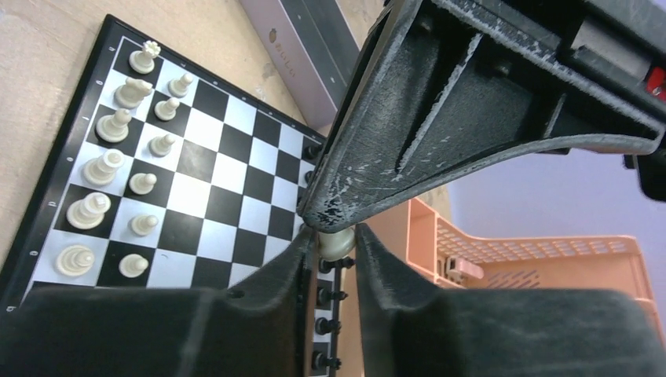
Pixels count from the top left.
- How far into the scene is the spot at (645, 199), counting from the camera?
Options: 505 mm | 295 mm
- 505 mm
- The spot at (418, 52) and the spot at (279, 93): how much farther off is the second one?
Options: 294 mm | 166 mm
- 294 mm
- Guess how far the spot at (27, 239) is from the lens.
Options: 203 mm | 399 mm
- 203 mm
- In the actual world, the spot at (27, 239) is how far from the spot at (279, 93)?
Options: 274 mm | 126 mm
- 274 mm
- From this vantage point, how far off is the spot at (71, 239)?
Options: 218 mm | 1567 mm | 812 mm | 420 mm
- 218 mm
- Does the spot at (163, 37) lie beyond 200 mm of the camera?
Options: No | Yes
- Yes
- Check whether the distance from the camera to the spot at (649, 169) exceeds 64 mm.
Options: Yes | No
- Yes
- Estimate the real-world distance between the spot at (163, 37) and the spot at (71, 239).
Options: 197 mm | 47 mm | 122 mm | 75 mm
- 197 mm
